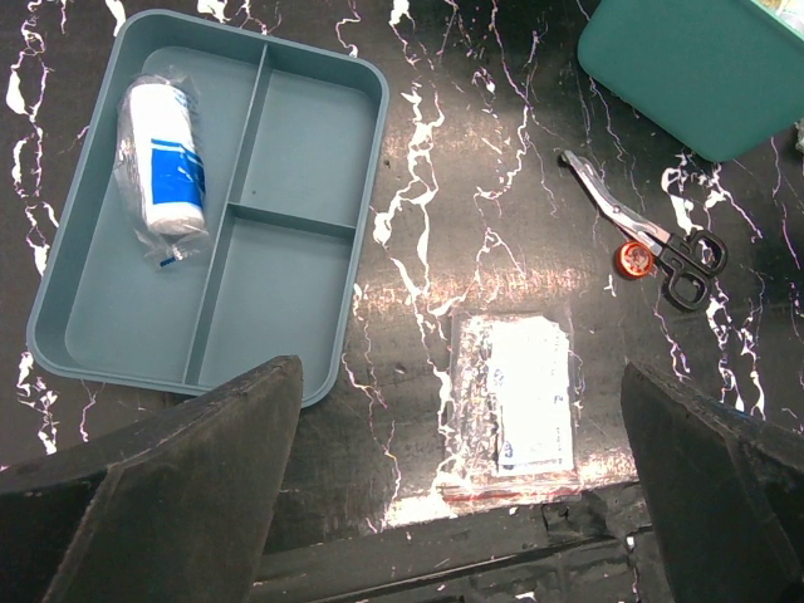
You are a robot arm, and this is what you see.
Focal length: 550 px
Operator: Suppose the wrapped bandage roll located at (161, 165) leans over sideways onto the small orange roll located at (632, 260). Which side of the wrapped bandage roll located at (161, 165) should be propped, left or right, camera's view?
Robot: right
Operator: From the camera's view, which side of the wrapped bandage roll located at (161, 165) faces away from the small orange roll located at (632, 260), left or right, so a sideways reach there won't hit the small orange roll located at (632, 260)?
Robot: left
